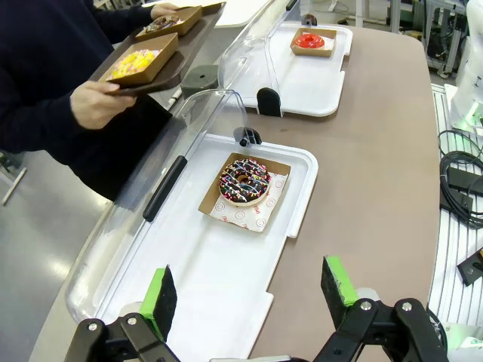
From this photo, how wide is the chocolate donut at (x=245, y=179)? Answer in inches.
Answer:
3.6
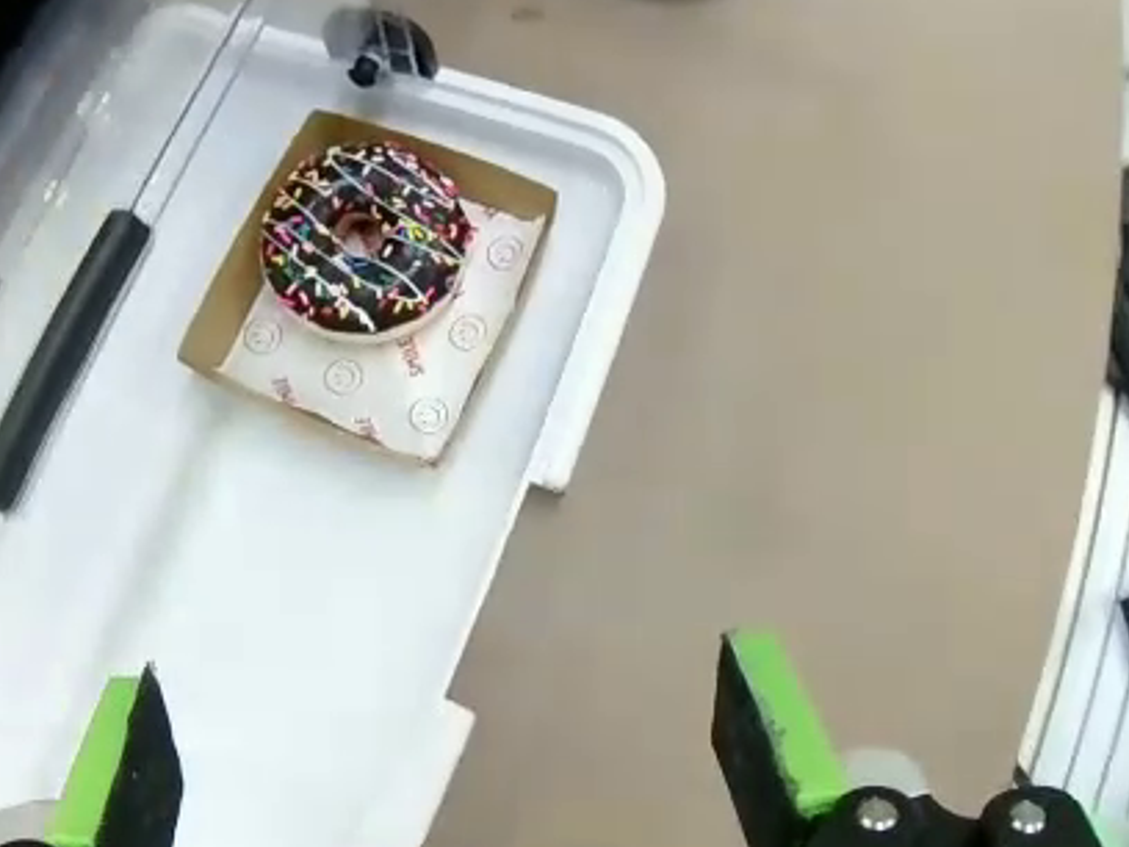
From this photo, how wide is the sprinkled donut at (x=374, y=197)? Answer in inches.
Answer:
3.6
